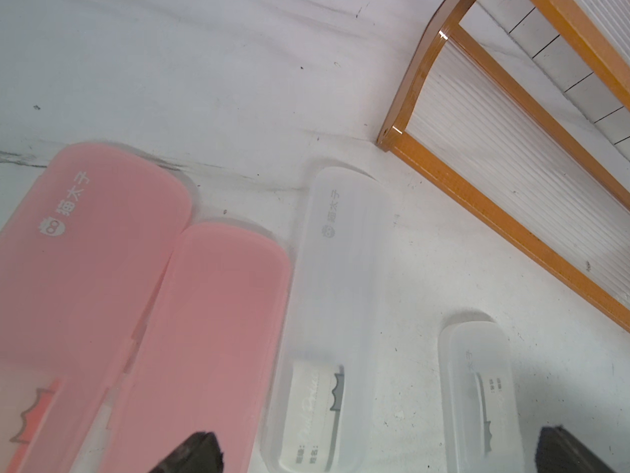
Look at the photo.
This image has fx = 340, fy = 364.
The labelled frosted case located at x=320, y=400 is, relative to the gripper in this image, on the left.
From the jaws, the pink pencil case located at x=197, y=381 is off to the left as seen in the photo.
From the jaws, the label located at x=310, y=433 is off to the left as seen in the photo.
